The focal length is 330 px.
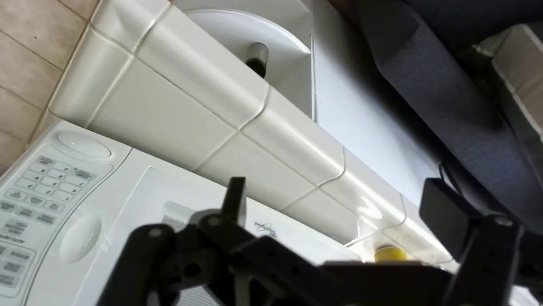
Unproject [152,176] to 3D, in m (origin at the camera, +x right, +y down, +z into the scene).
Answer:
(-0.160, 0.032, 0.441)

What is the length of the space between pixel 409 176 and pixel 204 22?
21.23 inches

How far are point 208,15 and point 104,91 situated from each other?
0.321 m

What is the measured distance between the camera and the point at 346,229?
0.574 m

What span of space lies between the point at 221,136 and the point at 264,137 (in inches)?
2.35

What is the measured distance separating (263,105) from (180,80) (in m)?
0.105

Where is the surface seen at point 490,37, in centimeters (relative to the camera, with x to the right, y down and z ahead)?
(52.4, -27.7, 78.5)

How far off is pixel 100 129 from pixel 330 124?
357 mm

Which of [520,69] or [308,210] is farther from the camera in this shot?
[520,69]

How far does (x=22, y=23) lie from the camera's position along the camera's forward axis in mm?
1368

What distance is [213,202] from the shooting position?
1.545ft

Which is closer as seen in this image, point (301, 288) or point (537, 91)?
point (301, 288)

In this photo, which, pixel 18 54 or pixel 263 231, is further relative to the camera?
pixel 18 54

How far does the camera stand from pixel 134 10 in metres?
0.343

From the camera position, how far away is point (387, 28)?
2.414 feet

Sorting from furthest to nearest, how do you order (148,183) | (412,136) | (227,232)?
(412,136) > (148,183) > (227,232)

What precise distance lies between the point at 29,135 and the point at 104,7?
184.9 centimetres

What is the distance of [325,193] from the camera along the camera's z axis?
1.682 ft

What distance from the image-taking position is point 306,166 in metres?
0.476

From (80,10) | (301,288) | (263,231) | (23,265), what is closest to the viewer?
(301,288)

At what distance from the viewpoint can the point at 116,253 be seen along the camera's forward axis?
13.89 inches

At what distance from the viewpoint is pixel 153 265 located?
0.092m

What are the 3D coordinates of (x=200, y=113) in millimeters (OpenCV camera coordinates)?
(-92, -51, 428)
